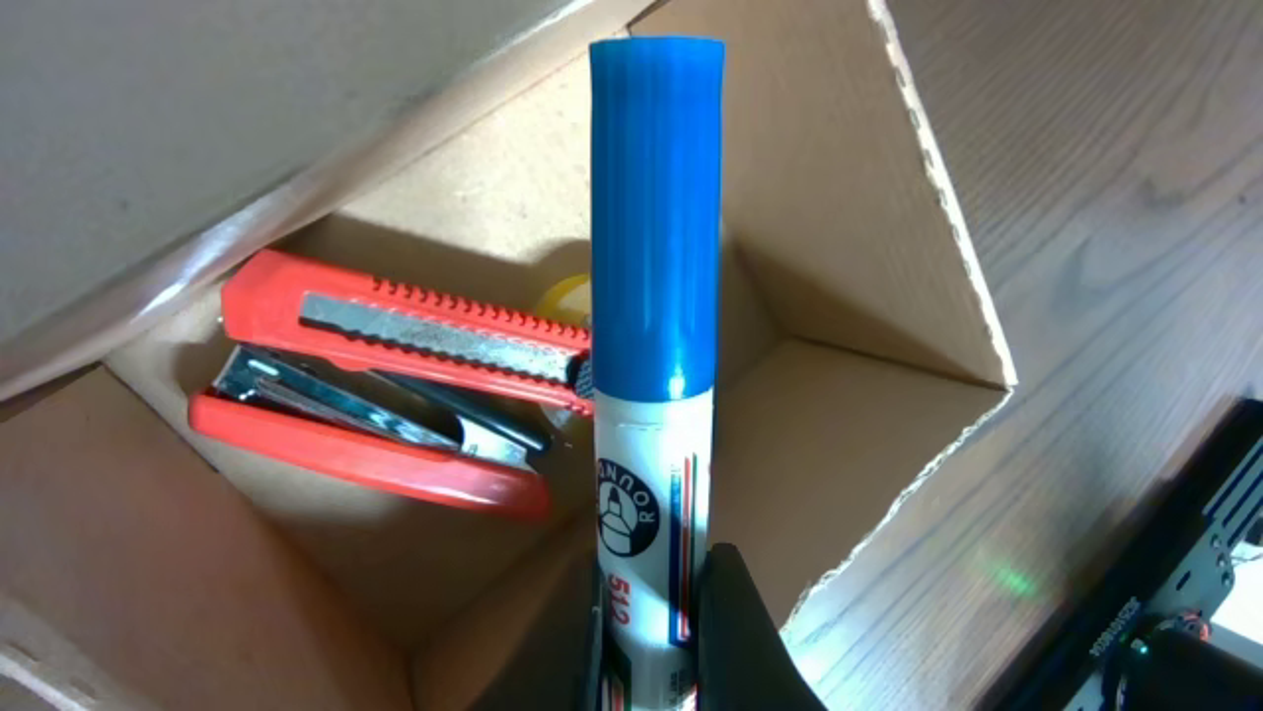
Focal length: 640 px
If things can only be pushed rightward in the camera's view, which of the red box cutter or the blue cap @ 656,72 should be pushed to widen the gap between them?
the blue cap
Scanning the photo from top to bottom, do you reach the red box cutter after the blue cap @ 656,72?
yes
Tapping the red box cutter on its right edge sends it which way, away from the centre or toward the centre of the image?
away from the centre
